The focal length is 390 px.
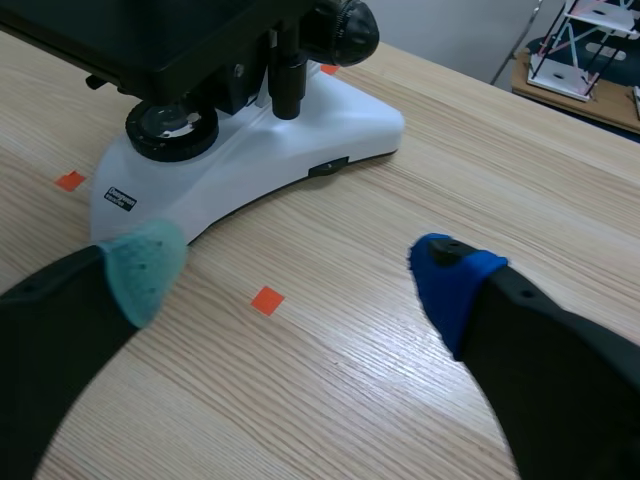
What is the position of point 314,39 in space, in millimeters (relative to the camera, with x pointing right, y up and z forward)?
(-8, 136, 267)

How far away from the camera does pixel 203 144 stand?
0.914 ft

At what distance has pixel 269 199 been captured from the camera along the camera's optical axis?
0.359m

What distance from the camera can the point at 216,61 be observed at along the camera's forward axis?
17.9 centimetres

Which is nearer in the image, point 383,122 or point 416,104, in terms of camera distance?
point 383,122

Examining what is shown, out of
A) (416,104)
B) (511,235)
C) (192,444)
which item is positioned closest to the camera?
(192,444)

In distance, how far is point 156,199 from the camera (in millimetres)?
273

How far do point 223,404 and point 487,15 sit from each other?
140.6 cm

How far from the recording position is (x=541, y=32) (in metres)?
1.207

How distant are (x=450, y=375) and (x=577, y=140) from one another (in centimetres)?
33.7

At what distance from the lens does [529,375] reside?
0.270ft

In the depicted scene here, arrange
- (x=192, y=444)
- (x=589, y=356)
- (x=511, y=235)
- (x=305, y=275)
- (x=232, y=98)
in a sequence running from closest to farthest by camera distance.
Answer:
1. (x=589, y=356)
2. (x=192, y=444)
3. (x=232, y=98)
4. (x=305, y=275)
5. (x=511, y=235)

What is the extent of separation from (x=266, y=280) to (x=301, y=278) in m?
0.028

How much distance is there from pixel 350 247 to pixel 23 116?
1.154ft

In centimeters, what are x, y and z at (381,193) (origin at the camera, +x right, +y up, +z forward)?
(5.3, 4.3, 37.7)

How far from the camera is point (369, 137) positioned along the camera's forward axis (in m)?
0.365

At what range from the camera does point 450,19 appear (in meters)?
1.240

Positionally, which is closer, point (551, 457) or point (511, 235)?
point (551, 457)

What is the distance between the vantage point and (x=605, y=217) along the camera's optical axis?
0.390 m

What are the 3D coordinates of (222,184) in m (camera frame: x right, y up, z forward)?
(-0.078, 0.040, 0.294)

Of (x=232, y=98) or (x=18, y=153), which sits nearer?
(x=232, y=98)

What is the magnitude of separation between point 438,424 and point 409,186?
0.214m

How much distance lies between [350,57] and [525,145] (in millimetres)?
261
